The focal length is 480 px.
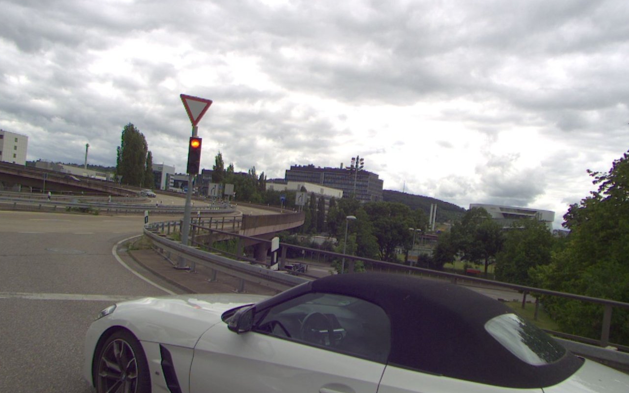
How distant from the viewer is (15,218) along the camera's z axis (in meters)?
25.1

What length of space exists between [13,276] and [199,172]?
191 inches

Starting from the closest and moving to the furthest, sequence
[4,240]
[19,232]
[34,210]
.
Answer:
[4,240]
[19,232]
[34,210]

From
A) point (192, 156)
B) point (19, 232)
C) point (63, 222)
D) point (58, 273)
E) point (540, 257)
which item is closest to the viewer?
point (58, 273)

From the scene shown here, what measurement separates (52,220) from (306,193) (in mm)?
49205

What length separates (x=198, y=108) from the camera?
1276 cm

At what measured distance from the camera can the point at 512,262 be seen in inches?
2264

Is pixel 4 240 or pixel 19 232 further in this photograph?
pixel 19 232

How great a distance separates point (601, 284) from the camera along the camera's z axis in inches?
535

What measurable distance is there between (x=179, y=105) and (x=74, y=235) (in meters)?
10.3

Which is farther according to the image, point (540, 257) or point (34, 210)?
point (540, 257)

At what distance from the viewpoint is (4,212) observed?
28.3 meters

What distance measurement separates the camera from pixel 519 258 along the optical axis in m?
50.6

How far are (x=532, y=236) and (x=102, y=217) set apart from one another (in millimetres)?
42959

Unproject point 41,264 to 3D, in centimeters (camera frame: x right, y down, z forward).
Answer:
(-602, 147, 1068)

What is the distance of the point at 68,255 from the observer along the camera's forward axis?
13.0m

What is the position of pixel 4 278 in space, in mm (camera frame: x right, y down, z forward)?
(-5538, 1410, 8646)

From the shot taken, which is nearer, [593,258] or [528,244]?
[593,258]

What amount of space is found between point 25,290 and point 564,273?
2162cm

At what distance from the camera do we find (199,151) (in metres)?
12.3

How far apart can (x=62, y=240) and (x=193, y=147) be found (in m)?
8.18

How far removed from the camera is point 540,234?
5135 centimetres

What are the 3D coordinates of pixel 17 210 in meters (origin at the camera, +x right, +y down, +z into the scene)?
(-18.01, 0.85, 29.67)
